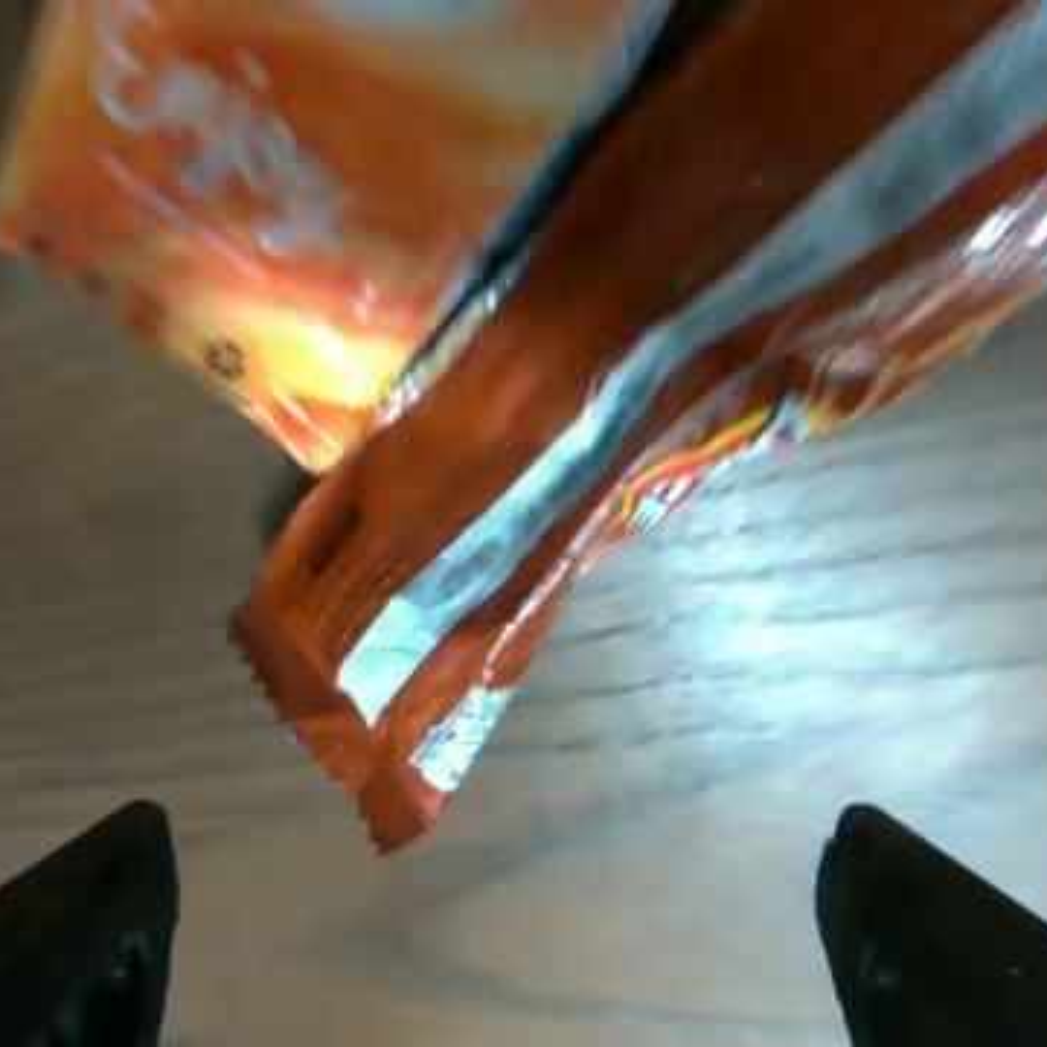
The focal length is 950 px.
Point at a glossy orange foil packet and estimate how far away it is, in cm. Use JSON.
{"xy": [894, 158], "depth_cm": 9.4}
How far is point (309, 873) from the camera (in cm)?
19.0
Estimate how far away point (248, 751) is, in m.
0.18
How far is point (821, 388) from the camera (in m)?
0.11
